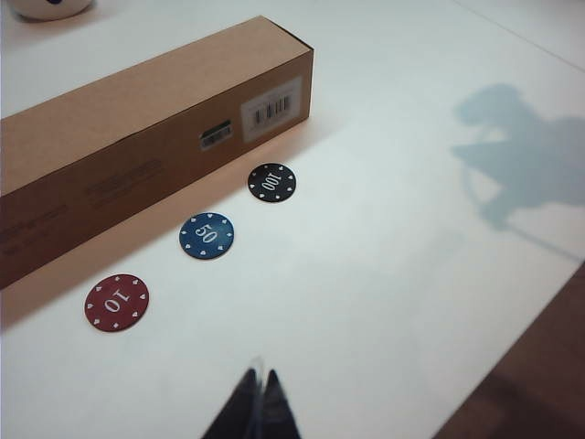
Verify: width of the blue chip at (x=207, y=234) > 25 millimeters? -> yes
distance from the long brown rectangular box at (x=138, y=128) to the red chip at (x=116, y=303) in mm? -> 112
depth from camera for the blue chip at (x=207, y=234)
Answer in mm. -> 299
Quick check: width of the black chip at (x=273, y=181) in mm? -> 38
